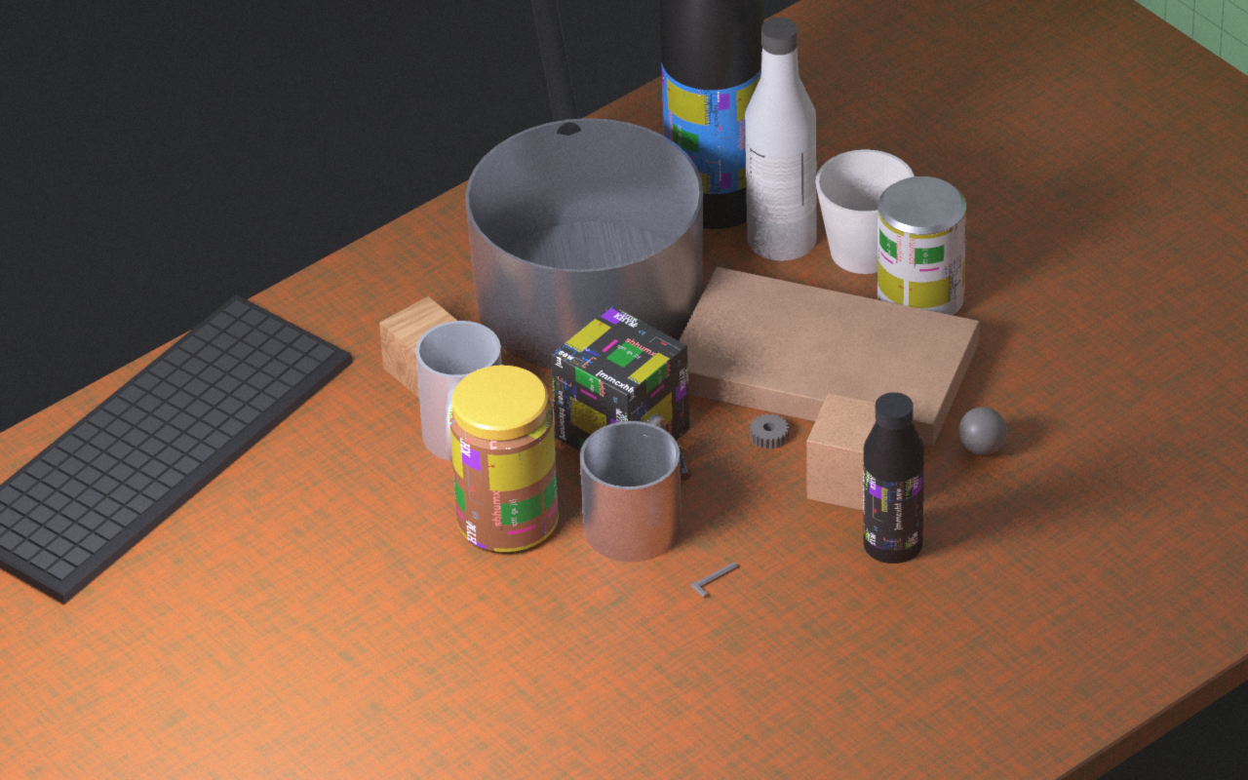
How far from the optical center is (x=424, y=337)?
4.10 meters

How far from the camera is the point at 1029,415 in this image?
4.15 m

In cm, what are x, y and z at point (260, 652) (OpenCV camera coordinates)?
(-28.9, 20.9, 396.9)

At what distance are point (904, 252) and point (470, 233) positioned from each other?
0.36 m

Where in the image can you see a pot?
(581, 222)

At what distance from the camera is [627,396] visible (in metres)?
4.04

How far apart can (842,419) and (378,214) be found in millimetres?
1379

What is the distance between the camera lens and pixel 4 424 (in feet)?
16.78

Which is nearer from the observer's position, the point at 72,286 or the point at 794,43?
the point at 794,43

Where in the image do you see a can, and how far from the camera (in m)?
(921,245), 4.167 m

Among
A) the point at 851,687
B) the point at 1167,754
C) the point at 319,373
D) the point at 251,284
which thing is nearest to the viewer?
the point at 851,687

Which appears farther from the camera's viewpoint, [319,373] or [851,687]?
[319,373]

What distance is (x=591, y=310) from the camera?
163.51 inches

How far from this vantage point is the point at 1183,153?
4.39 m

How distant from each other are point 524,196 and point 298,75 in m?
1.26

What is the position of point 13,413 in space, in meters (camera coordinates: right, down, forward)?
(-0.627, 0.025, 5.126)

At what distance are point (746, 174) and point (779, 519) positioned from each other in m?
0.36

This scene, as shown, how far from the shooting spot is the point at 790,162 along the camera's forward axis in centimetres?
422.7

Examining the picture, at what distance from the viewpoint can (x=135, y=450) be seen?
13.541 ft
